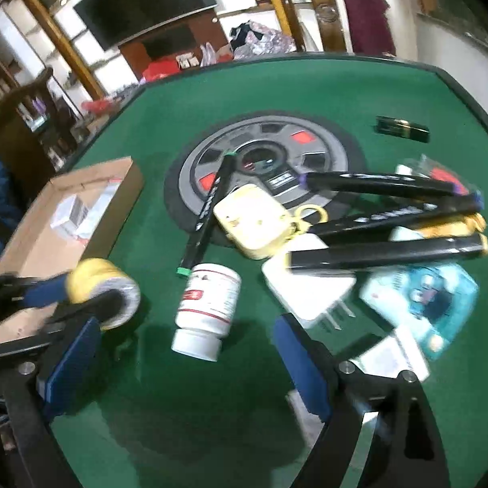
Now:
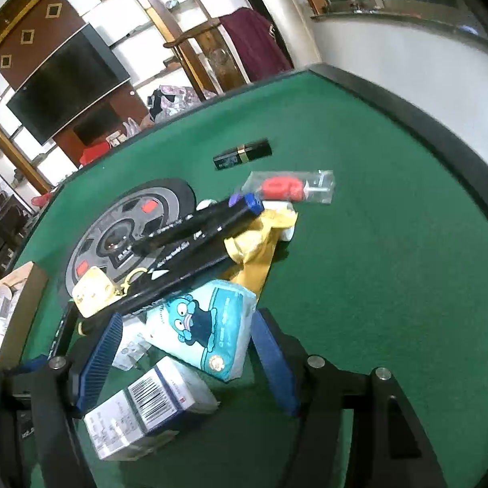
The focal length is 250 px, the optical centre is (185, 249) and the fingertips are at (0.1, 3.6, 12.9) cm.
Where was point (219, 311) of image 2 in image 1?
[459, 297]
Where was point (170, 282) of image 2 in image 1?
[421, 251]
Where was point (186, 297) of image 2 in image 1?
[433, 270]
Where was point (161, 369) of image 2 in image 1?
[401, 341]
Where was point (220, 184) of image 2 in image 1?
[383, 147]
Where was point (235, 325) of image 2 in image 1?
[464, 314]
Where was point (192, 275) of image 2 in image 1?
[450, 254]
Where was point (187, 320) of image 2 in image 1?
[429, 294]
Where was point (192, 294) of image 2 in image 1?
[439, 270]
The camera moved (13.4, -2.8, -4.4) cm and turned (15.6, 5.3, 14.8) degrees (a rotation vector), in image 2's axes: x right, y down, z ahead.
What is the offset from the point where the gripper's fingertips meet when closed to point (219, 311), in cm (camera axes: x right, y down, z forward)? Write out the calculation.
Same point in image 1: (459, 297)
Lens distortion: too large to triangulate
Depth by eye ≈ 13.4 cm
Right of the camera = (x - centre x) × depth / focal length = (219 - 185) × 13.4 / 250 = 1.8 cm
Down from the camera = (y - centre y) × depth / focal length = (311 - 249) × 13.4 / 250 = 3.3 cm
Offset = (right, down, depth) - fingertips = (1.8, 3.3, 13.4) - (0.1, 3.6, 12.9) = (1.7, -0.3, 0.5) cm
If I closed now, would that point be between the fingertips? maybe
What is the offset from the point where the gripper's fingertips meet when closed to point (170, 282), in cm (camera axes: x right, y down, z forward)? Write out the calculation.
Same point in image 1: (421, 251)
Lens distortion: too large to triangulate
Depth by eye ≈ 15.2 cm
Right of the camera = (x - centre x) × depth / focal length = (170 - 185) × 15.2 / 250 = -0.9 cm
Down from the camera = (y - centre y) × depth / focal length = (282 - 249) × 15.2 / 250 = 2.0 cm
Offset = (right, down, depth) - fingertips = (-0.9, 2.0, 15.2) - (0.1, 3.6, 12.9) = (-1.0, -1.6, 2.3) cm
If I closed now, would that point be between the fingertips? no
